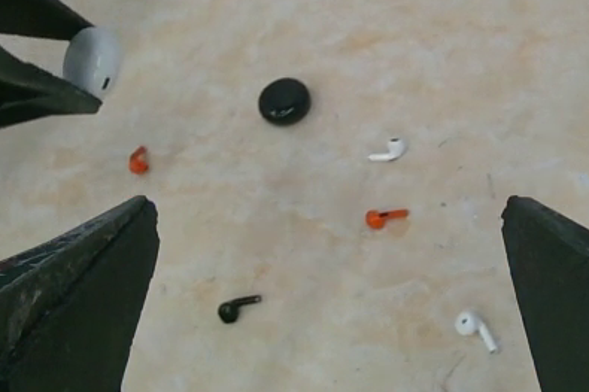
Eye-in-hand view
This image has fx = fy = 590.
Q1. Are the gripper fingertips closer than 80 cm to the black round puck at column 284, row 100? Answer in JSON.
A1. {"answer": true}

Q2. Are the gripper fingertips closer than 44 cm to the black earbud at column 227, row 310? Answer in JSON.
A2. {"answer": true}

